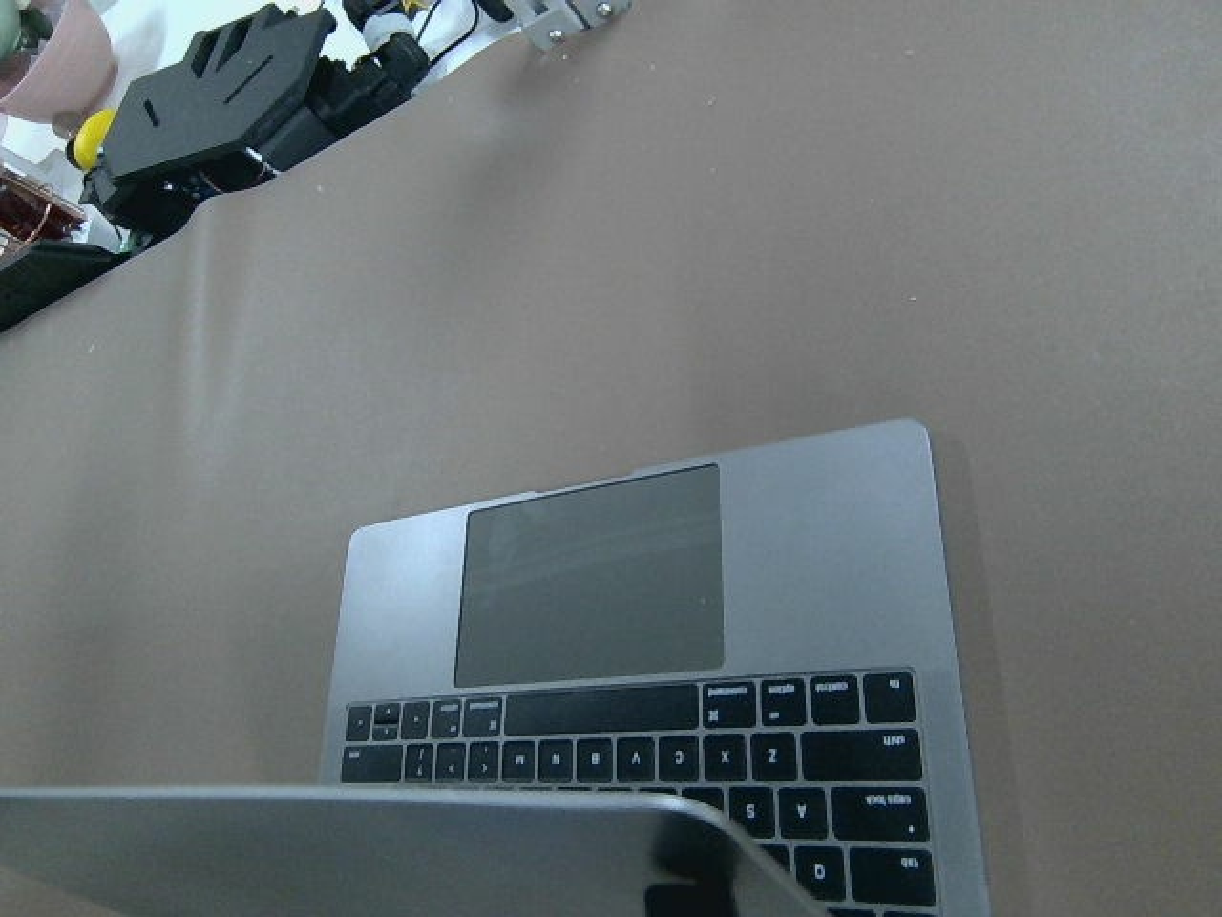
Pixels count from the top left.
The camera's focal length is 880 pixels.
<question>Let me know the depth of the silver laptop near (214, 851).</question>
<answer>19.8 centimeters</answer>
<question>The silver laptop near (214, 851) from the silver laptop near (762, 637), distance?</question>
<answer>20.0 centimeters</answer>
